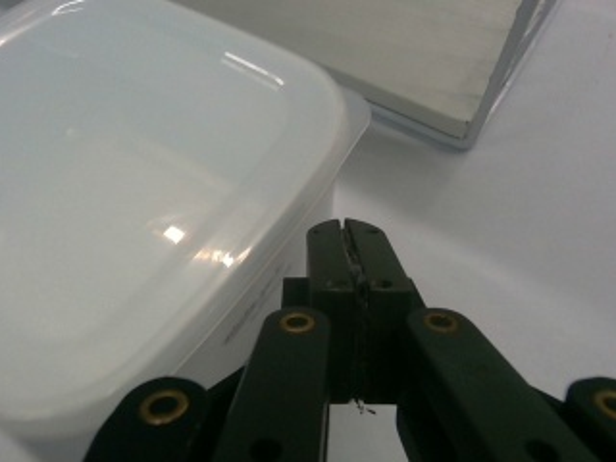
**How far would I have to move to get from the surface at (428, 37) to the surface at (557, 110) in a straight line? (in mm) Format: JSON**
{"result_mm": 68}

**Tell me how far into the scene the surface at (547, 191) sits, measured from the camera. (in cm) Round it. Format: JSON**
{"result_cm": 17}

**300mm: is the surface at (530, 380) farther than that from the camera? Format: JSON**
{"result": false}

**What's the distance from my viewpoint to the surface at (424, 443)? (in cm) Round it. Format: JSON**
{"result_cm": 7}

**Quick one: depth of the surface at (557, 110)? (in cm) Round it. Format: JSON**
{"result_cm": 19}

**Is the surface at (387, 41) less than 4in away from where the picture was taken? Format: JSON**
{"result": false}

